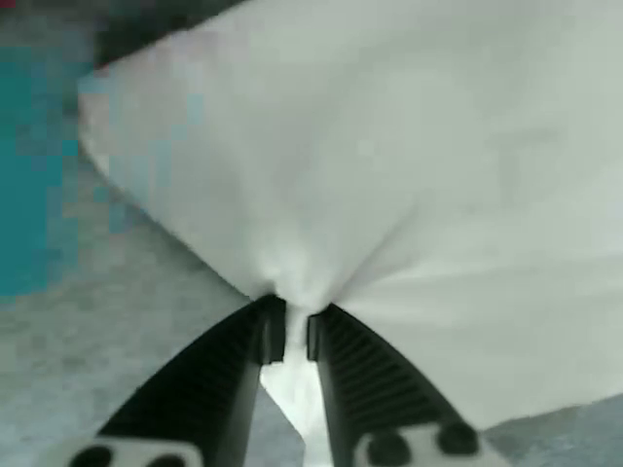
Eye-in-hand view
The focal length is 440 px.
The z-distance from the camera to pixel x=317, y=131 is 0.108 metres.
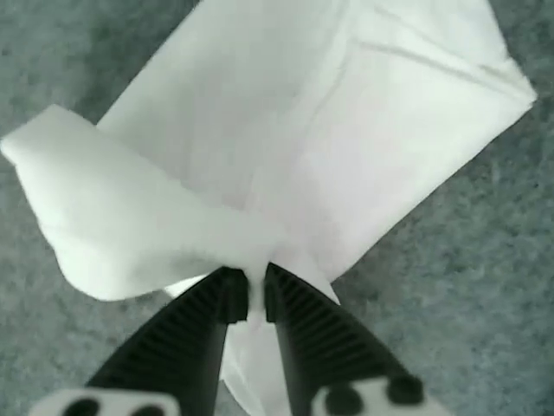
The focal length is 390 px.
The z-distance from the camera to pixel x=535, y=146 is 0.161 metres.
